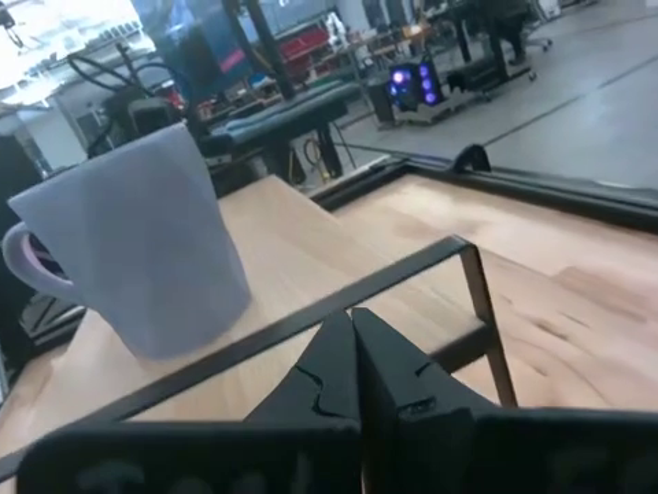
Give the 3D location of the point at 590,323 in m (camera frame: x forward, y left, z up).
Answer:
(0.341, -0.192, -0.056)

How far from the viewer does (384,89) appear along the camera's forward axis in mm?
4934

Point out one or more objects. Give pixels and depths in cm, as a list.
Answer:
- blue-grey mug (133,254): 18.1 cm

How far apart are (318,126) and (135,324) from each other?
103.6 cm

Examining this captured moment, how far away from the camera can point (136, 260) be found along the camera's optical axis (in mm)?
182

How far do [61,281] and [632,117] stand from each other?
3518 mm

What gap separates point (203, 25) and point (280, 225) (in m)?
0.869

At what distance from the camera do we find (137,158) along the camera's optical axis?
17.4 cm

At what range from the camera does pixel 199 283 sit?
0.666 ft

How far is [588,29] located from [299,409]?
6.609 metres

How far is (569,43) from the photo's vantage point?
523.2 cm

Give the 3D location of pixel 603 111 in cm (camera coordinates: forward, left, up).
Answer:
(319.3, -189.0, 93.3)

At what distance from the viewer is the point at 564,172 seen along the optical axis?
2632 mm

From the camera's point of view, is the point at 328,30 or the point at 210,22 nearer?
the point at 210,22

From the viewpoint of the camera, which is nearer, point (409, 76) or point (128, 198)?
point (128, 198)

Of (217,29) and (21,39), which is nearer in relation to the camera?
(217,29)

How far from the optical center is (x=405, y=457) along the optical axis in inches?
2.56

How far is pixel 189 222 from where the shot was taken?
19.5 cm
